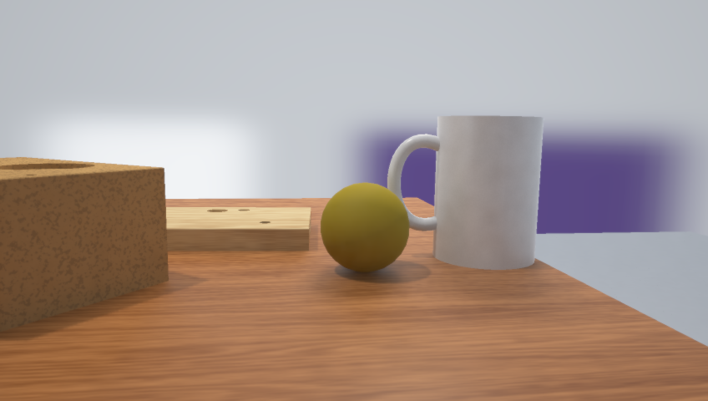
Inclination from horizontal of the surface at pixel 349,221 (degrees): 75 deg
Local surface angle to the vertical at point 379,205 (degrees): 39 deg
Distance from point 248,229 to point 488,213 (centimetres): 17.9 cm
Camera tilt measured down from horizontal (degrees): 8 deg
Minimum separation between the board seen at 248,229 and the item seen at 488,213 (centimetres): 6.7 cm
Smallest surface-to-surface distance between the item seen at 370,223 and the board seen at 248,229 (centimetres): 4.0 cm
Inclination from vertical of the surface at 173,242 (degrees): 0 deg
